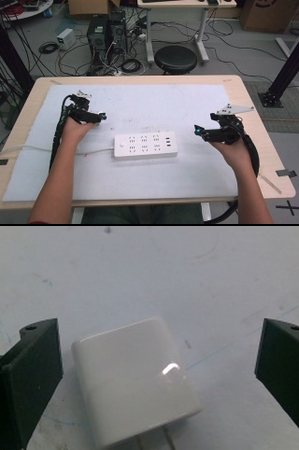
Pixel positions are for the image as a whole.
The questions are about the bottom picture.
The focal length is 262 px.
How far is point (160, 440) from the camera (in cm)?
12.7
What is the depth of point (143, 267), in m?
0.17
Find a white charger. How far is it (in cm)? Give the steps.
Position in the image: (137, 379)
Edges: (86, 413), (189, 380)
Size in pixels = √((189 − 86)² + (413 − 380)²) = 108 px
True size ≈ 4.7 cm
Depth = focal length × true size / size in pixels = 262 × 4.7 / 108 = 11.4 cm
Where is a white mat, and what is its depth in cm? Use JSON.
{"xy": [217, 264], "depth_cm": 17.6}
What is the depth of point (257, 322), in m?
0.16
